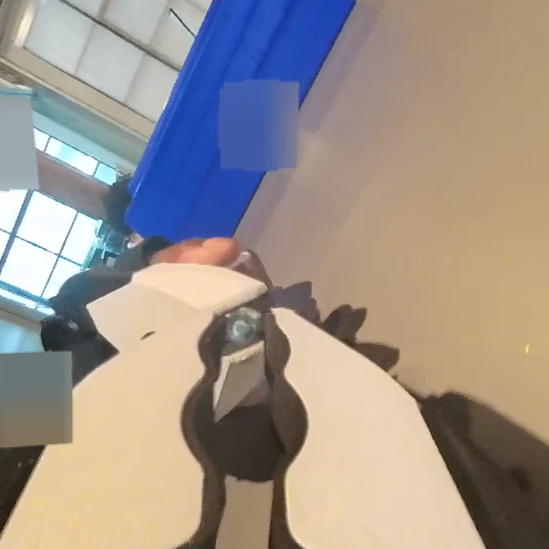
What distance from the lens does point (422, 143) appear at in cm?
29.1

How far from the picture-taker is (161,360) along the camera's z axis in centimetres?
10.0

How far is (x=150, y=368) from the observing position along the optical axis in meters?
0.098

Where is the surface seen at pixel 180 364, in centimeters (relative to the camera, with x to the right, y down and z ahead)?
(-1.8, 1.8, 10.0)

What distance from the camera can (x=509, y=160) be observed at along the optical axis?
0.222 metres

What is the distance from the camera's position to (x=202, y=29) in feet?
2.204

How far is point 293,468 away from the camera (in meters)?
0.077

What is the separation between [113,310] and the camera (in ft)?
0.723

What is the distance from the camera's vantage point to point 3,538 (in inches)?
2.48

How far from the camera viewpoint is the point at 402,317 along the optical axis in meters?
0.234
